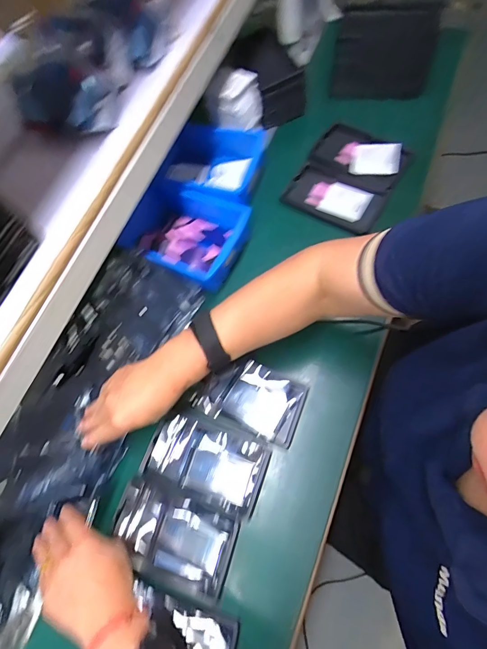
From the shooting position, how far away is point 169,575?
1.415 ft

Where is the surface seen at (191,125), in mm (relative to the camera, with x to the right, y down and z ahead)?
(-90, -347, 614)

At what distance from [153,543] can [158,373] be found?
23.3 centimetres

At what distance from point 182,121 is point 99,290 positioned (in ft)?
0.945

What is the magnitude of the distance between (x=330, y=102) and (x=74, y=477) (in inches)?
30.58

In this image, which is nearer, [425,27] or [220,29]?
[220,29]

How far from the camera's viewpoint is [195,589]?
41.8 centimetres

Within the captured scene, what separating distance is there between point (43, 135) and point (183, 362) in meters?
0.301

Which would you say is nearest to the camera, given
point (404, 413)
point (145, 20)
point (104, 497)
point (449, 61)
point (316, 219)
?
point (404, 413)

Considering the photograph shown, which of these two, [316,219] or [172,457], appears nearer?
[172,457]

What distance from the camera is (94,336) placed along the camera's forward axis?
0.546 m

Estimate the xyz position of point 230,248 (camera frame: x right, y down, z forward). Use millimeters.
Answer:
(-20, -116, 538)

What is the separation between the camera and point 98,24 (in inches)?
15.12

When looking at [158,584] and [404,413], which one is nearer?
[404,413]

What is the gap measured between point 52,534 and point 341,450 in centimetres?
37.5

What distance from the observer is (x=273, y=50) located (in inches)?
24.78

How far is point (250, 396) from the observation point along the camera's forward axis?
49.6cm

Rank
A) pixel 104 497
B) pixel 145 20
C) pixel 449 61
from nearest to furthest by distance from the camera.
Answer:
pixel 145 20, pixel 104 497, pixel 449 61

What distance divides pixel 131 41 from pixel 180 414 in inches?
18.08

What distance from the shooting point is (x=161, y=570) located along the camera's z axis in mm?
433

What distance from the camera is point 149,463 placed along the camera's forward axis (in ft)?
1.569

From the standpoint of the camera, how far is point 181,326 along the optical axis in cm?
51.6

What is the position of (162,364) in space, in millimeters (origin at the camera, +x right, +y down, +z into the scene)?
(-93, 45, 401)
